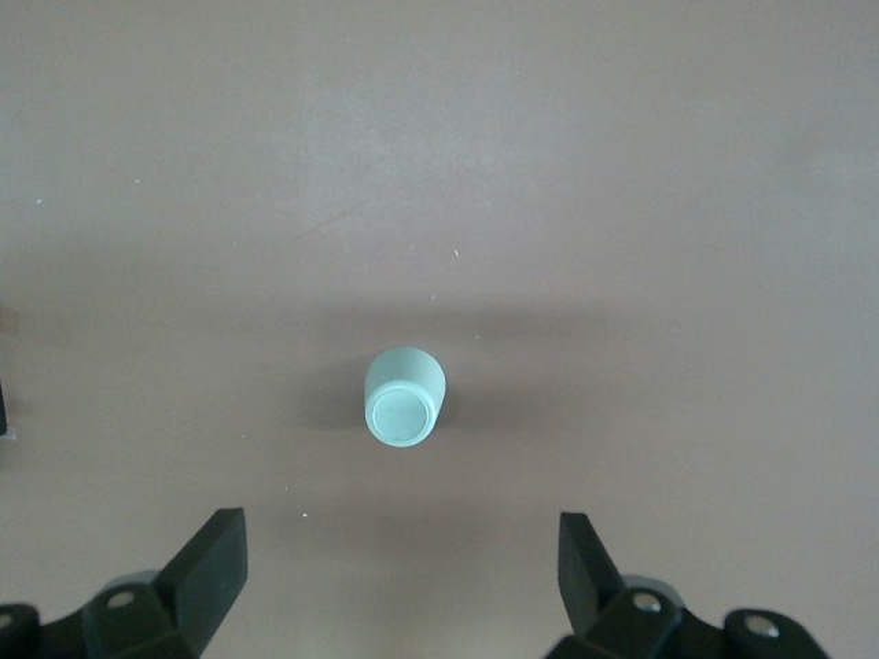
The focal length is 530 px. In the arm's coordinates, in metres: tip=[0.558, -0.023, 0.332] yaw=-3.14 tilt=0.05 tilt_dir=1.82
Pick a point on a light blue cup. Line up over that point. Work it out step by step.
Light blue cup: pixel (404, 397)
Spot straight below the gripper: (423, 336)
Error right in the picture ≈ -0.014 m
Error up in the picture ≈ -0.035 m
Picture right, in the arm's axes = (cos(yaw), sin(yaw)) = (cos(-3.14), sin(-3.14)) = (-1.000, -0.002)
Picture up, in the arm's axes = (-sin(yaw), cos(yaw)) = (0.002, -1.000)
Move = error right × picture right + error up × picture up = -0.014 × (-1.000, -0.002) + (-0.035) × (0.002, -1.000) = (0.014, 0.035) m
Goal = tip + move = (0.558, -0.023) + (0.014, 0.035) = (0.572, 0.012) m
Distance to move = √(0.014² + 0.035²) = 0.038 m
Already lined up (within 0.02 m)? 0.038 ≥ 0.02, so no
